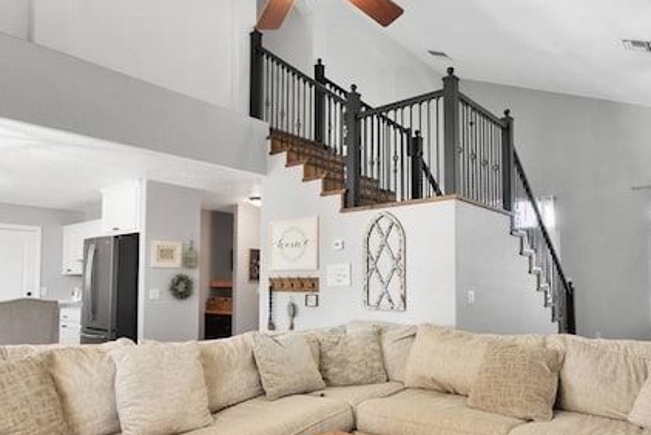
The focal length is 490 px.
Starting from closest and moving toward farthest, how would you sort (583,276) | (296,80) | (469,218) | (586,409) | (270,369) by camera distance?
(586,409) → (270,369) → (469,218) → (296,80) → (583,276)

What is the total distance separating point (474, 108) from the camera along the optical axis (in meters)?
4.58

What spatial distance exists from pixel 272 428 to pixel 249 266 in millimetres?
4554

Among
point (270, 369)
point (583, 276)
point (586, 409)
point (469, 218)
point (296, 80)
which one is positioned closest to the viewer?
point (586, 409)

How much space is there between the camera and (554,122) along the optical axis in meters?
7.87

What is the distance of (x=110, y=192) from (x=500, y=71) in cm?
569

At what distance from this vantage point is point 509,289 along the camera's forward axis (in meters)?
4.78

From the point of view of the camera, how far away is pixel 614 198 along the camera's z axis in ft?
23.5

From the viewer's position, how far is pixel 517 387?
8.60ft

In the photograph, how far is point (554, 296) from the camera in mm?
6078

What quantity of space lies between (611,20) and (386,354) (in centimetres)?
353

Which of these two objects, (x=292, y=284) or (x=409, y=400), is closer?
(x=409, y=400)

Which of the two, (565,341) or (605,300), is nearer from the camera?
(565,341)

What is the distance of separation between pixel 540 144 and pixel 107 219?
6.55 metres

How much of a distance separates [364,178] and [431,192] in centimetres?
159

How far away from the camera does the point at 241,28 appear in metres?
5.61

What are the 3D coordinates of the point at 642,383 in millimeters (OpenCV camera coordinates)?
(1726, 901, 2496)

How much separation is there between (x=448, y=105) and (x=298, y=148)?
202cm

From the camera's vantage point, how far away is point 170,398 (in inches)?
95.6

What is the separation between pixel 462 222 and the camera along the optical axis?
4043 millimetres

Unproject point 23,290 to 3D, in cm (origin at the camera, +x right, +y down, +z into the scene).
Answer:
(-409, 102, 683)

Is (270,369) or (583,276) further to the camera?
(583,276)

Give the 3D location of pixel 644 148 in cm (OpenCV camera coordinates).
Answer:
(469, -100, 702)
